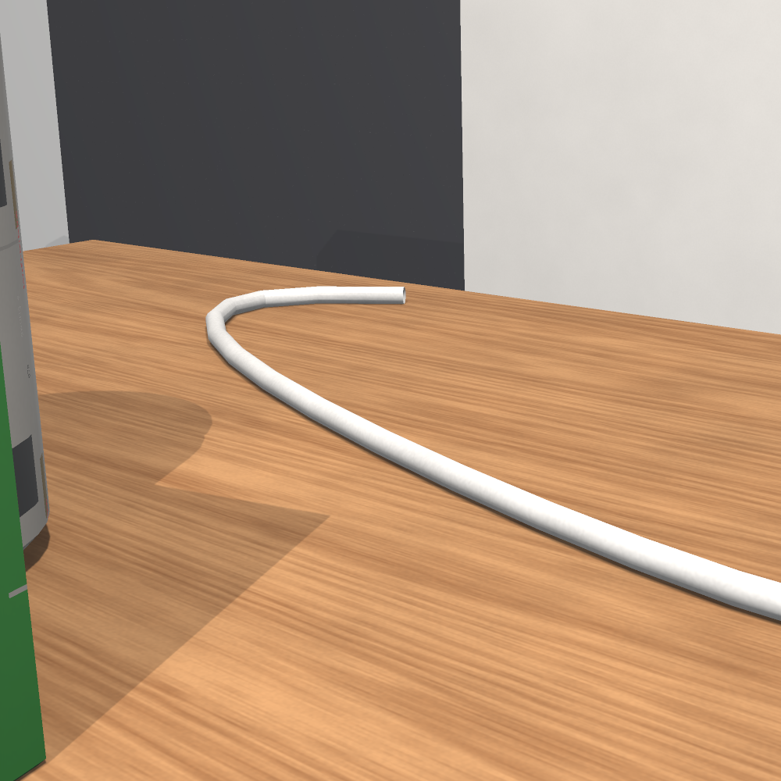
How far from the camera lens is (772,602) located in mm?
196

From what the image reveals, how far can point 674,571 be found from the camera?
0.208m

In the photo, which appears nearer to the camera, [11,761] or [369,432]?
[11,761]

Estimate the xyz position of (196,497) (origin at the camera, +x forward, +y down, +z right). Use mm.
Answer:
(258, 21, -38)

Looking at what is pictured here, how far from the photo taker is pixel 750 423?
11.56 inches

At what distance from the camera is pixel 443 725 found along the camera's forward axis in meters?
0.172

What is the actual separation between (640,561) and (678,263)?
0.509 m

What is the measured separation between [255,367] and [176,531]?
10.0cm

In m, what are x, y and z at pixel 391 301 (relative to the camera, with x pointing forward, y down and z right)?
(0.429, -0.029, 0.000)

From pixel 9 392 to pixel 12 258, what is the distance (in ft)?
0.071

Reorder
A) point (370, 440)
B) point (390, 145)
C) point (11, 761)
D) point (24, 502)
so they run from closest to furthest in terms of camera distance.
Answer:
point (11, 761), point (24, 502), point (370, 440), point (390, 145)

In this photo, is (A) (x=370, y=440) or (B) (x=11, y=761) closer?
(B) (x=11, y=761)

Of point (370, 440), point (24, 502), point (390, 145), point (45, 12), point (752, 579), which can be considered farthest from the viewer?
point (45, 12)

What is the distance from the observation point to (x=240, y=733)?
0.561 feet

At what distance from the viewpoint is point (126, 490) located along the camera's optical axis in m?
0.263

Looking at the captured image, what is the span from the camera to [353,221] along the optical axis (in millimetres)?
1689

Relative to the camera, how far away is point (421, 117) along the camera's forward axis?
5.175 ft

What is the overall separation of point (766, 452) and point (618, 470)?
3.3cm

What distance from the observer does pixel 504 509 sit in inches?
9.47

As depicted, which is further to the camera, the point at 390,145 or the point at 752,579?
the point at 390,145

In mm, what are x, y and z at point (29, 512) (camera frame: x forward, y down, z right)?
(221, 20, -60)

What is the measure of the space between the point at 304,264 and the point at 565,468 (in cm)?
151.8
